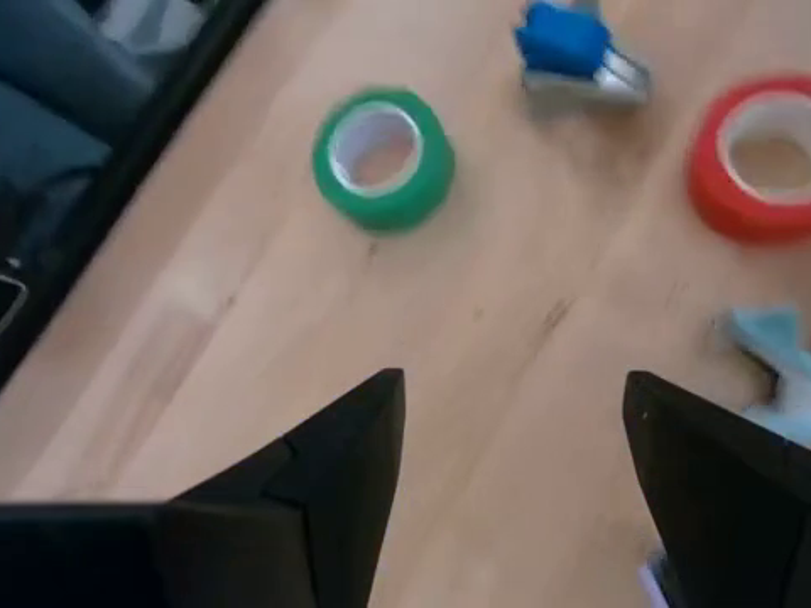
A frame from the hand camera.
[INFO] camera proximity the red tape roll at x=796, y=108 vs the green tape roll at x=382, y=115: red tape roll
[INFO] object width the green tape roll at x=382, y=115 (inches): 2.5
